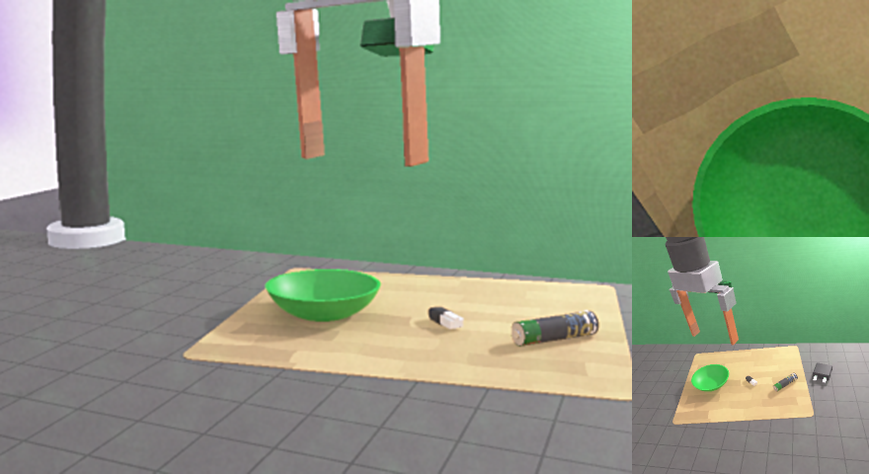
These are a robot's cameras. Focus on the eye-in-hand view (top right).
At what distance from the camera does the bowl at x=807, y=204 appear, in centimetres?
Roughly 22.1 cm.
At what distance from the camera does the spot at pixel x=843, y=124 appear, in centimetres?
Roughly 20.2 cm.
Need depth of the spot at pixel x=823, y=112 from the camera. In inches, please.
Roughly 7.8 in.
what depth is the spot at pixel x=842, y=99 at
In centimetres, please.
Roughly 21.1 cm.
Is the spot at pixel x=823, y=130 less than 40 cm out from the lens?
Yes.
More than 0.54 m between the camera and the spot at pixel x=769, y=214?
No.
